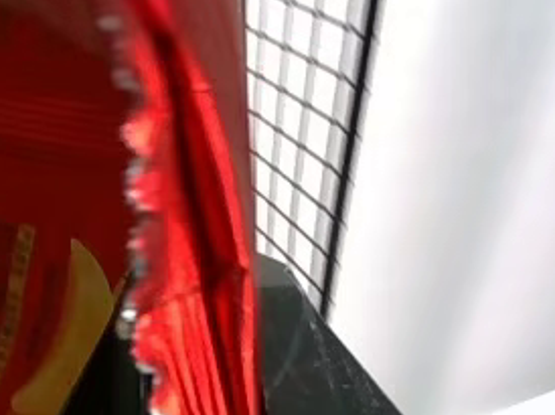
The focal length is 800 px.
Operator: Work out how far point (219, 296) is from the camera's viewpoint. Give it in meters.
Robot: 0.066 meters
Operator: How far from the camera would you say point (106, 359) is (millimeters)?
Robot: 75 millimeters
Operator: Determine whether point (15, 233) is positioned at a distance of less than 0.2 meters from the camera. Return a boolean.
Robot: true
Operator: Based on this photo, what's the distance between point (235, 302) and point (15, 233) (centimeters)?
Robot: 7.7 centimeters
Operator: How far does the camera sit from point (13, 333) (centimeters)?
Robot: 13.3 centimeters
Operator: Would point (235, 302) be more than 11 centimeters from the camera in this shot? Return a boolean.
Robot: false
